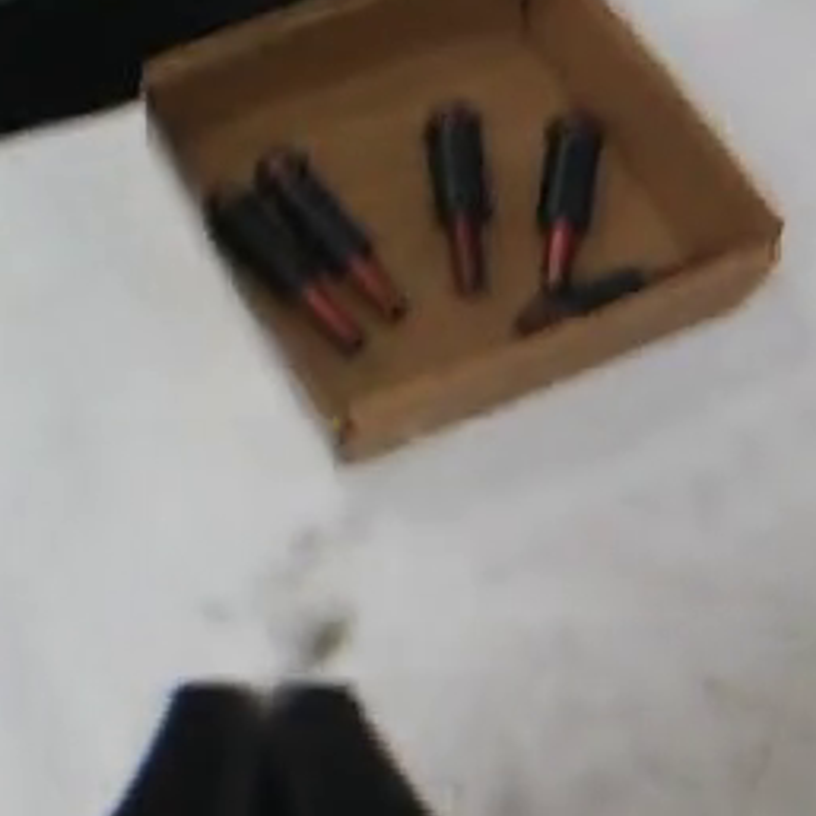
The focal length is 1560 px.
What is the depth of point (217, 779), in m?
0.097
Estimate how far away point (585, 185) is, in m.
0.559
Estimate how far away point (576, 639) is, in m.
0.477
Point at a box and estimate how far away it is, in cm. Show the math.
Position in the image: (550, 360)
Edges: (231, 271), (677, 86)
Apparent size = sqrt((677 - 231)**2 + (271 - 86)**2) = 483 px
Real size ~ 16.9 cm
Distance = focal length * real size / apparent size = 1560 * 16.9 / 483 = 54.6 cm
